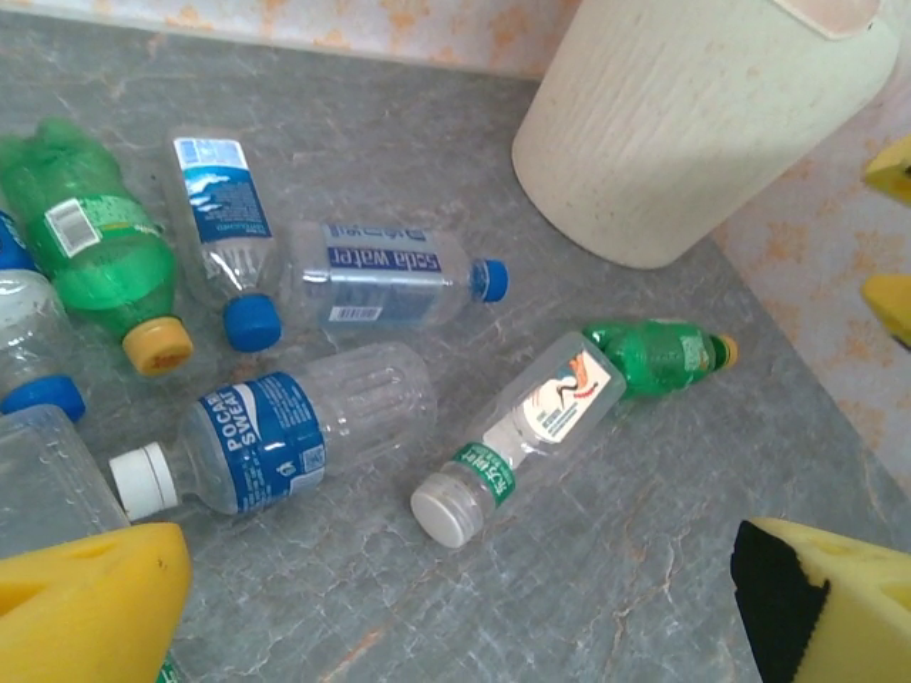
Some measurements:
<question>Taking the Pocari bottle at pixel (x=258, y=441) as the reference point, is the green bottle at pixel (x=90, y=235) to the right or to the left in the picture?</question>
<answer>left</answer>
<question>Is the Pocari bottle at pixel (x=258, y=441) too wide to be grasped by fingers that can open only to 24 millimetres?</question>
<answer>yes</answer>
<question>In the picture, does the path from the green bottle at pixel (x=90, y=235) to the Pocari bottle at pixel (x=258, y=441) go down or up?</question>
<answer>down</answer>
